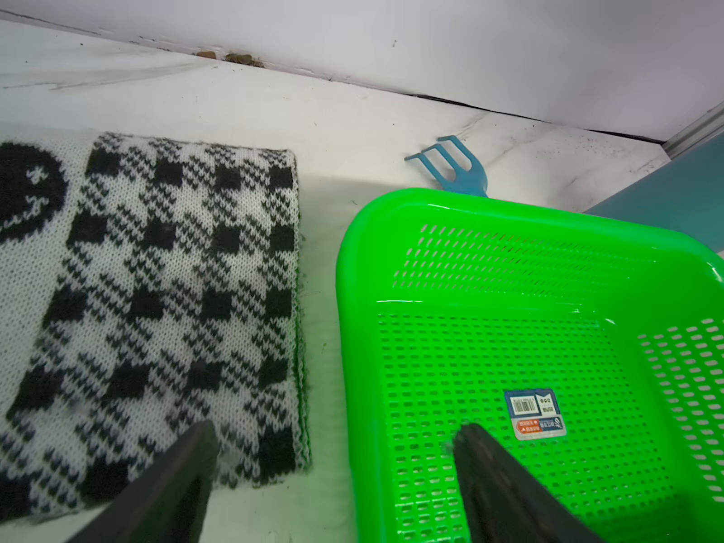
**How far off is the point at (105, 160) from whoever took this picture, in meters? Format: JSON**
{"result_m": 0.182}

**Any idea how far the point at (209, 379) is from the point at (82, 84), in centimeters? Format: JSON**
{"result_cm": 29.2}

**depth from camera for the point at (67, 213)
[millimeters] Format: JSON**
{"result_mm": 166}

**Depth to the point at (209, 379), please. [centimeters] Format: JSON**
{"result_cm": 15.5}

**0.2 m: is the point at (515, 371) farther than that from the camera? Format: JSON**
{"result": true}

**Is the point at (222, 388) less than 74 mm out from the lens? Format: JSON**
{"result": false}

